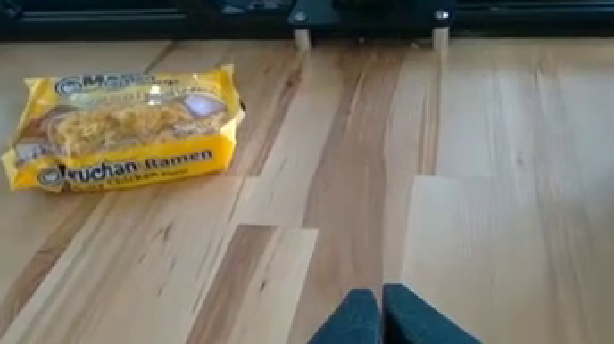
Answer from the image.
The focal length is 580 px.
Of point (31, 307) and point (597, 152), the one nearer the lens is point (31, 307).
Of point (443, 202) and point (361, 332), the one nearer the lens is point (361, 332).
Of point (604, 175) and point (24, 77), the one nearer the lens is point (604, 175).
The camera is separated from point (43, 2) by 56.5 centimeters.
